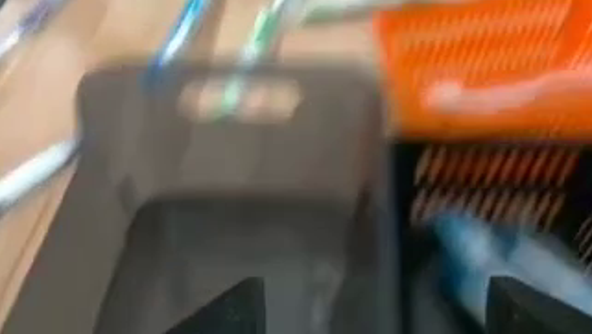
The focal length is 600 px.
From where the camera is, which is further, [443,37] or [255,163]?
[443,37]

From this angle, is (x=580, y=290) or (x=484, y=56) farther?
(x=484, y=56)

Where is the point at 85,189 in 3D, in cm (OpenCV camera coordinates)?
(-9.5, 1.0, 27.2)

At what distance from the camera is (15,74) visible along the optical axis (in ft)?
1.40

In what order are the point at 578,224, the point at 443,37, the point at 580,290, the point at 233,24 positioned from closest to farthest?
the point at 580,290, the point at 578,224, the point at 443,37, the point at 233,24

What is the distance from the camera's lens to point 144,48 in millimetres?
442

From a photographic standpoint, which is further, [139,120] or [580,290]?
[139,120]

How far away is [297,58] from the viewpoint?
1.398ft

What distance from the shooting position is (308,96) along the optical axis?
286 millimetres

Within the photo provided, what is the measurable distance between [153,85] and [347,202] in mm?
114

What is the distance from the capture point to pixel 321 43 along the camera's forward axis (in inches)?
17.26

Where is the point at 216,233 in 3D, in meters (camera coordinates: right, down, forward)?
(-0.041, 0.035, 0.312)

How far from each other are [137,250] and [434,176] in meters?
0.15

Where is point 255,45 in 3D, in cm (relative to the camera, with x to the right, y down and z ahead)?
(-2.9, -8.7, 43.4)

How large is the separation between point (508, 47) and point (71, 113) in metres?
0.28

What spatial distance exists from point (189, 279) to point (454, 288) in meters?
0.13

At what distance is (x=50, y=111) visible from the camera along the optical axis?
1.294ft

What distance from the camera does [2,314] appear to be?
281 millimetres

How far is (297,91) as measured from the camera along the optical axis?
0.937 feet

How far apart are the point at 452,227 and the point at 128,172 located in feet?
0.54

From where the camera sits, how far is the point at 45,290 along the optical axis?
235 millimetres

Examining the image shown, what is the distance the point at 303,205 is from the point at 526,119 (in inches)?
4.80

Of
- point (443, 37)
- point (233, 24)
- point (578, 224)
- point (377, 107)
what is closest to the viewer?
point (377, 107)
